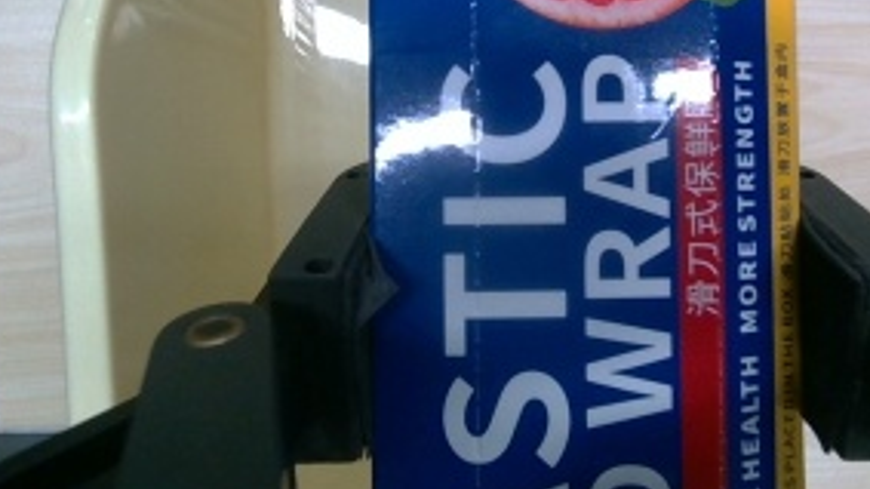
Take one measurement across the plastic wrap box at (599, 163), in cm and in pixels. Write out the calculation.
Actual span ≈ 5.3 cm
Edges: (370, 163), (797, 163)
Apparent span = 797 − 370 = 427 px
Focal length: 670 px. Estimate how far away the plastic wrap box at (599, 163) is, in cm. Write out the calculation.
Depth = focal length × actual span / apparent span = 670 × 5.3 / 427 = 8.3 cm
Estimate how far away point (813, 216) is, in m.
0.085
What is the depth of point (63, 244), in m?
0.148
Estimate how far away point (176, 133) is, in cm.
19.8
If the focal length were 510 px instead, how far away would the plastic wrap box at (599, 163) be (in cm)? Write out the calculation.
Depth = focal length × actual span / apparent span = 510 × 5.3 / 427 = 6.3 cm
